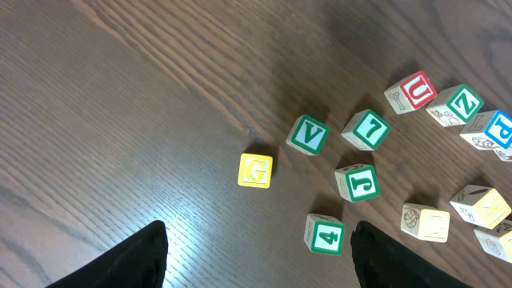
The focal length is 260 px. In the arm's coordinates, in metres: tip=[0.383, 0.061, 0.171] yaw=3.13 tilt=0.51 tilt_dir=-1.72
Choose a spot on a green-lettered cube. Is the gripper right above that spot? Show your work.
Green-lettered cube: pixel (324, 232)
Going straight down, the gripper lands at: (244, 188)
Offset right in the picture ≈ 0.076 m
Offset up in the picture ≈ -0.042 m
Picture right, in the arm's axes = (cos(yaw), sin(yaw)) = (cos(3.13), sin(3.13)) = (-1.000, 0.012)
Picture up, in the arm's axes = (-sin(yaw), cos(yaw)) = (-0.012, -1.000)
Move = offset right · picture right + offset up · picture up = 0.076 · (-1.000, 0.012) + (-0.042) · (-0.012, -1.000) = (-0.075, 0.043) m
Target = tip + move = (0.383, 0.061) + (-0.075, 0.043) = (0.308, 0.104) m
Distance to move = √((-0.075)² + 0.043²) = 0.086 m
Lined up (within 0.02 m)? 0.086 ≥ 0.02, so no
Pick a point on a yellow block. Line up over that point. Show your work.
Yellow block: pixel (254, 172)
Going straight down, the gripper lands at: (244, 188)
Offset right in the picture ≈ 0.010 m
Offset up in the picture ≈ 0.014 m
Picture right, in the arm's axes = (cos(yaw), sin(yaw)) = (cos(3.13), sin(3.13)) = (-1.000, 0.012)
Picture up, in the arm's axes = (-sin(yaw), cos(yaw)) = (-0.012, -1.000)
Move = offset right · picture right + offset up · picture up = 0.010 · (-1.000, 0.012) + 0.014 · (-0.012, -1.000) = (-0.010, -0.014) m
Target = tip + move = (0.383, 0.061) + (-0.010, -0.014) = (0.373, 0.047) m
Distance to move = √((-0.010)² + (-0.014)²) = 0.017 m
Lined up already (within 0.02 m)? 0.017 < 0.02, so yes
